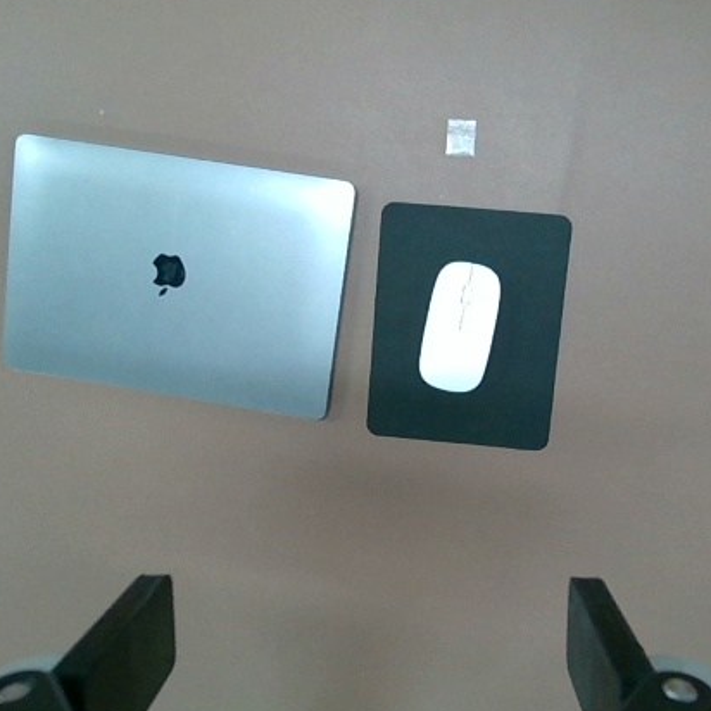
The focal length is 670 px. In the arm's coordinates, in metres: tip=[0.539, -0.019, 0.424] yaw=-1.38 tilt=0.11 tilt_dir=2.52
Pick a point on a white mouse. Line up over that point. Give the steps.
White mouse: at (456, 340)
Going straight down, the gripper lands at: (442, 330)
Offset right in the picture ≈ 0.011 m
Offset up in the picture ≈ -0.010 m
Picture right, in the arm's axes = (cos(yaw), sin(yaw)) = (cos(-1.38), sin(-1.38)) = (0.190, -0.982)
Picture up, in the arm's axes = (-sin(yaw), cos(yaw)) = (0.982, 0.190)
Move = offset right × picture right + offset up × picture up = 0.011 × (0.190, -0.982) + (-0.010) × (0.982, 0.190) = (-0.008, -0.013) m
New position = tip + move = (0.539, -0.019) + (-0.008, -0.013) = (0.531, -0.032) m
Distance to move = √((-0.008)² + (-0.013)²) = 0.015 m
Already lined up (within 0.02 m)? 0.015 < 0.02, so yes
